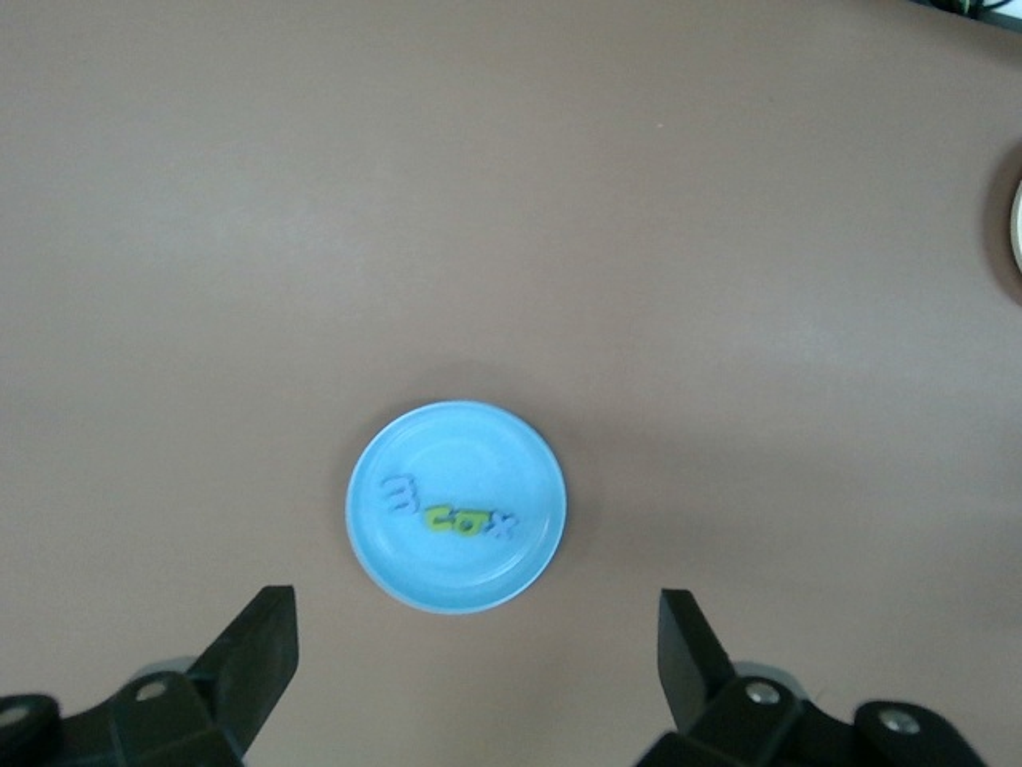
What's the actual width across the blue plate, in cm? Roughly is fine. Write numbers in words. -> twenty centimetres
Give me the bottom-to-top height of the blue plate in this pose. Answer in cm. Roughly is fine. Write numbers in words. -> two centimetres
